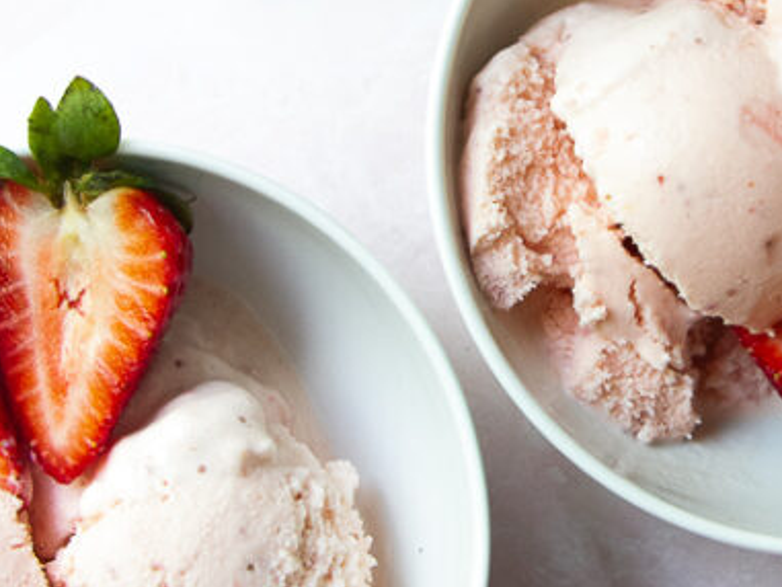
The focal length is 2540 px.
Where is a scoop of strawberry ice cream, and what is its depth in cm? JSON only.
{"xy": [571, 249], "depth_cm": 45.0}
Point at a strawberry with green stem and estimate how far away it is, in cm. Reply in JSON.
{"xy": [72, 271], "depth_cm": 44.4}
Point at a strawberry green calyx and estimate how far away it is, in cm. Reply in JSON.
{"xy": [60, 154], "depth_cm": 43.9}
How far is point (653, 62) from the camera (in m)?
0.437
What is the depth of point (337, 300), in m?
0.467
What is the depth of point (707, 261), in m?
0.437
